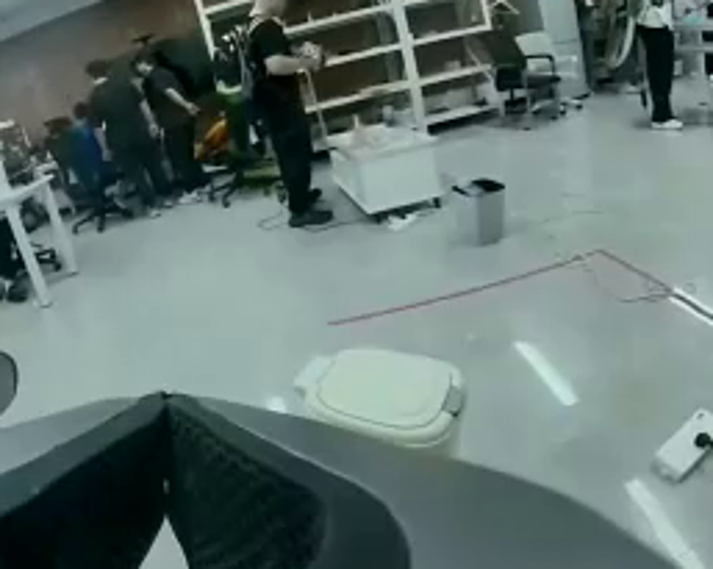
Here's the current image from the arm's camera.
Q1. What's the extra depth of the spot at (212,151) beyond the trash bin seen at (387,392)? Use a full sentence.
A1. The distance from the camera to the spot at (212,151) exceeds that to the trash bin seen at (387,392) by 2.47 m.

Q2. camera to the spot at (248,129) longer than camera to the spot at (320,284)?
A2. Yes

Q3. Depth reading at the spot at (176,273)? Use a full sentence.
A3. The range from the camera to the spot at (176,273) is 2.34 m.

Q4. Identify the one closer to the camera: the spot at (350,142) or the spot at (473,251). Use a full sentence.
A4. Between the spot at (473,251) and the spot at (350,142), the nearer to the camera turns out to be the spot at (473,251).

Q5. Does the spot at (37,184) fall at a range of less than 1 m from the camera?
A5. No

Q6. In the actual world, the spot at (176,273) is how far from the trash bin seen at (387,392)? Use a full sentence.
A6. The straight-line distance between the spot at (176,273) and the trash bin seen at (387,392) is 1.90 m.

